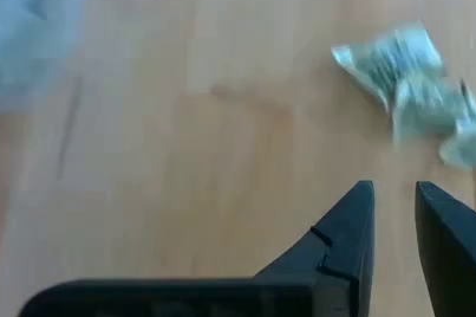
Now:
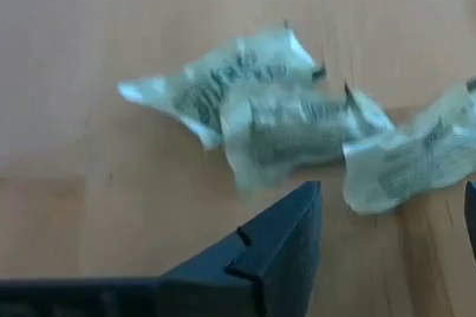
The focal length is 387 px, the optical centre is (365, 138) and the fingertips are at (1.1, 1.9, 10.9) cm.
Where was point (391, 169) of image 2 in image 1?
[470, 147]
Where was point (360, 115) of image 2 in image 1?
[469, 107]
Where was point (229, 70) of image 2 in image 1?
[394, 54]
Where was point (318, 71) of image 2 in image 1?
[444, 68]
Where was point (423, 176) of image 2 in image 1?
out of view
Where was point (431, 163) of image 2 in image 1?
out of view
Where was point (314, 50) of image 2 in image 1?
[437, 45]
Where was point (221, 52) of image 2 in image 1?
[387, 39]
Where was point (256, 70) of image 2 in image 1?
[410, 59]
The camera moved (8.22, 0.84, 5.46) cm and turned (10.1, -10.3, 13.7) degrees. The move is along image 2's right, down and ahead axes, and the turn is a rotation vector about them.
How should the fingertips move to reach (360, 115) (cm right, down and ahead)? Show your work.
Match in image 1: (469, 107)
Lens distortion: small
Without the rotation = (469, 107) rotated by (-10.1, 10.3, -13.7) degrees = (544, 141)
Shift in x = 544 − 360 = 184 px
Pixels from centre = 544 − 365 = 179 px
Depth = (focal length × move right − pixels from centre × move ahead) / shift = (387 × 8.22 − 179 × 5.46) / 184 = (3181.14 − 977.34) / 184 = 2203.8 / 184 = 12.0 cm
Right of the camera = (x − centre x) × depth / focal length = (360 − 365) × 12.0 / 387 = -0.2 cm
Down from the camera = (y − centre y) × depth / focal length = (115 − 138) × 12.0 / 387 = -0.7 cm
From the fingertips = (right, down, depth) − fingertips = (-0.2, -0.7, 12.0) − (1.1, 1.9, 10.9) = (-1.3, -2.6, 1.1) cm
Between the fingers? no
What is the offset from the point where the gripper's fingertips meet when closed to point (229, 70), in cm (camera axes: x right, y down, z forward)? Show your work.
Match in image 1: (394, 54)
Lens distortion: small
Without the rotation = (394, 54) rotated by (-10.1, 10.3, -13.7) degrees = (451, 109)
Shift in x = 451 − 229 = 222 px
Pixels from centre = 451 − 365 = 86 px
Depth = (focal length × move right − pixels from centre × move ahead) / shift = (387 × 8.22 − 86 × 5.46) / 222 = (3181.14 − 469.56) / 222 = 2711.58 / 222 = 12.2 cm
Right of the camera = (x − centre x) × depth / focal length = (229 − 365) × 12.2 / 387 = -4.3 cm
Down from the camera = (y − centre y) × depth / focal length = (70 − 138) × 12.2 / 387 = -2.1 cm
From the fingertips = (right, down, depth) − fingertips = (-4.3, -2.1, 12.2) − (1.1, 1.9, 10.9) = (-5.4, -4.0, 1.3) cm
Between the fingers? no
